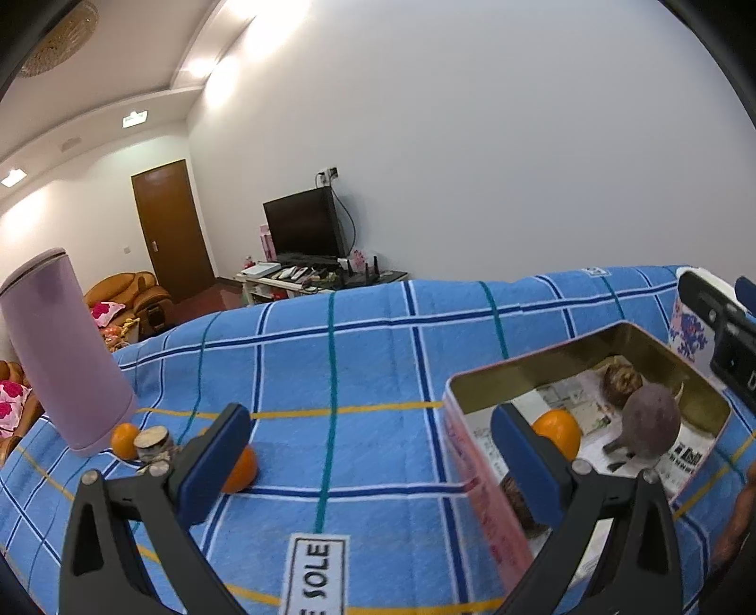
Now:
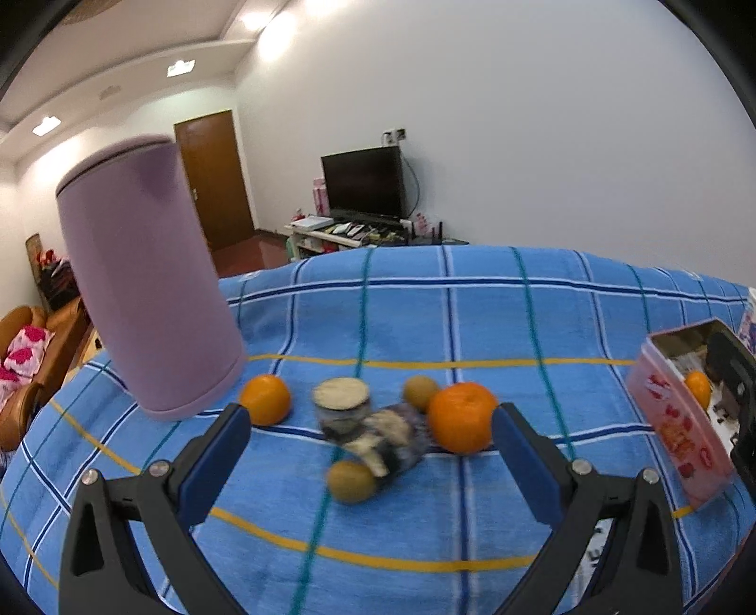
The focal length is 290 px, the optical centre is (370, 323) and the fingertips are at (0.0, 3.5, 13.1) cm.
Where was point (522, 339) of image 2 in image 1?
[321, 388]
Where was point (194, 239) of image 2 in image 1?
[85, 326]
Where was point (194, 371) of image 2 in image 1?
[93, 420]
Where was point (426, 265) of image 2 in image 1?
[248, 325]
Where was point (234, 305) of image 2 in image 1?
[131, 368]
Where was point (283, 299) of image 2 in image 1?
[158, 362]
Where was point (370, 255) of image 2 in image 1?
[214, 320]
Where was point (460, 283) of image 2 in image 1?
[269, 339]
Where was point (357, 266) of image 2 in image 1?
[202, 331]
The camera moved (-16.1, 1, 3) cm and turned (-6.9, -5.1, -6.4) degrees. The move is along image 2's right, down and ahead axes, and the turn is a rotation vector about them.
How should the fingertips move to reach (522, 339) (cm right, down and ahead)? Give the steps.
Match in image 1: (321, 388)
Lens distortion: too large to triangulate
Depth: about 23.0 cm
Right of the camera: about 13.5 cm
Down from the camera: about 1.4 cm
Offset = (right, down, depth) - fingertips = (13.5, 1.4, 23.0) - (0.0, 3.5, 13.1) = (13.5, -2.1, 9.9) cm
Between the fingers? no
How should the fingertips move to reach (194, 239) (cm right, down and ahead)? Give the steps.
Match in image 1: (85, 326)
Lens distortion: too large to triangulate
Depth: about 20.2 cm
Right of the camera: about -14.6 cm
Down from the camera: about -7.0 cm
Offset = (right, down, depth) - fingertips = (-14.6, -7.0, 20.2) - (0.0, 3.5, 13.1) = (-14.6, -10.5, 7.1) cm
Between the fingers? no
